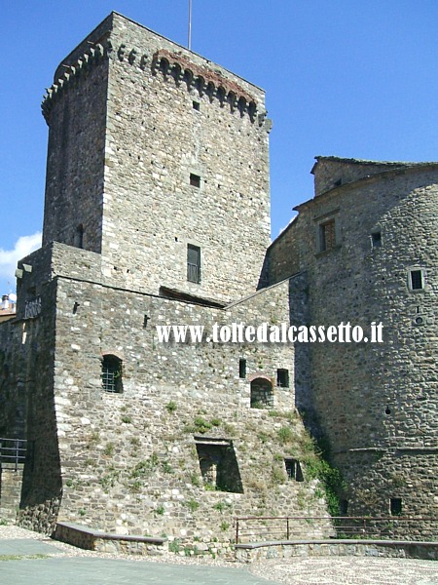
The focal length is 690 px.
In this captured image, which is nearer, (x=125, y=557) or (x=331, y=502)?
(x=125, y=557)

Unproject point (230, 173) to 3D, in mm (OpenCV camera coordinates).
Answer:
(484, -5157, 30000)

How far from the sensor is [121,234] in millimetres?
25250

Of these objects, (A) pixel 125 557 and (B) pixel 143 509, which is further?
(B) pixel 143 509

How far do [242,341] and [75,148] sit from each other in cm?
1098

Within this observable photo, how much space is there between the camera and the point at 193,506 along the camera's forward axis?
19.4m

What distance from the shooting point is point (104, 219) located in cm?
2495

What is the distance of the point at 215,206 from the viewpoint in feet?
95.1

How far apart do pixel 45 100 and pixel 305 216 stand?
1300cm

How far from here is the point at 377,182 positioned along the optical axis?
79.4ft

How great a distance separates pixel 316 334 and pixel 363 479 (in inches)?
212

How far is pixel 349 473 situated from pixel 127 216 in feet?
39.3

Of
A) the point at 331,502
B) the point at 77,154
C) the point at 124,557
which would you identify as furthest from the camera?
the point at 77,154

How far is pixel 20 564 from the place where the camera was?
13.1 metres

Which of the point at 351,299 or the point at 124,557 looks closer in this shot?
the point at 124,557

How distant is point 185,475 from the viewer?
19.9 meters

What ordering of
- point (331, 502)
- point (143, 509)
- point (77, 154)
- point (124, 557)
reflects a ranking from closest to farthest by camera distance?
point (124, 557)
point (143, 509)
point (331, 502)
point (77, 154)

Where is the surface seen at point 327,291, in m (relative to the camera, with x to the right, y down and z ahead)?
(3.90, -0.05, 24.92)

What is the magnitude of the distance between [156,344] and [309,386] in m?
6.51

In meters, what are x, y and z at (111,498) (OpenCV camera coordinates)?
(-2.81, 5.37, 18.09)

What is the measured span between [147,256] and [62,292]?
6.57 metres

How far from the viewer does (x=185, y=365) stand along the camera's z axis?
2156 centimetres

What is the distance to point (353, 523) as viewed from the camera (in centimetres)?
2180
